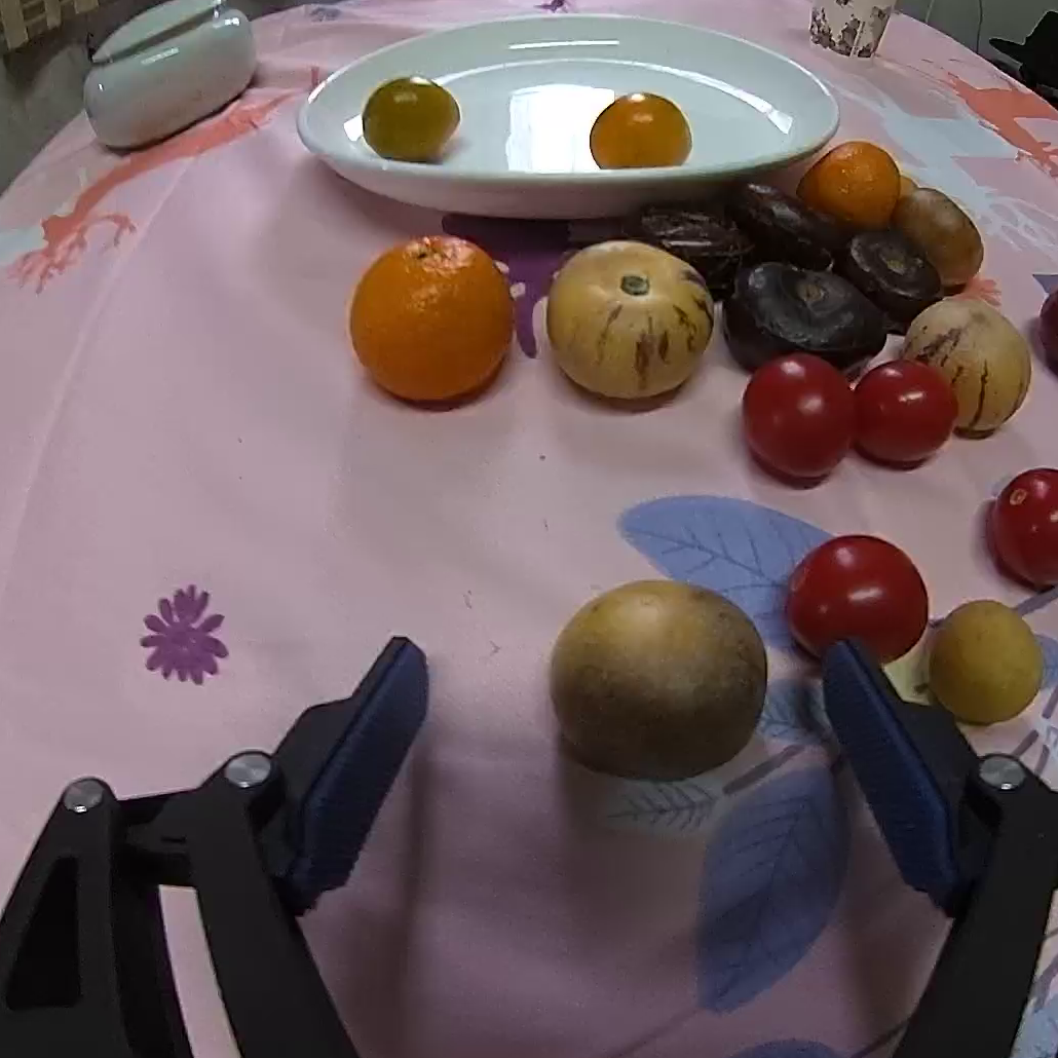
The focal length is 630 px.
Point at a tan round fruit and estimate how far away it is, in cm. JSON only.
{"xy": [656, 677], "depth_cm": 10.4}
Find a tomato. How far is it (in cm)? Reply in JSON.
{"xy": [858, 598], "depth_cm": 11.9}
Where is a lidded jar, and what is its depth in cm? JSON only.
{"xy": [167, 65], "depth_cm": 26.5}
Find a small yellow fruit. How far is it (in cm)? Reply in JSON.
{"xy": [983, 663], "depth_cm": 11.4}
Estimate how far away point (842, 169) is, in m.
0.21
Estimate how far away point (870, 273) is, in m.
0.20
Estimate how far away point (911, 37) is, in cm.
46.3
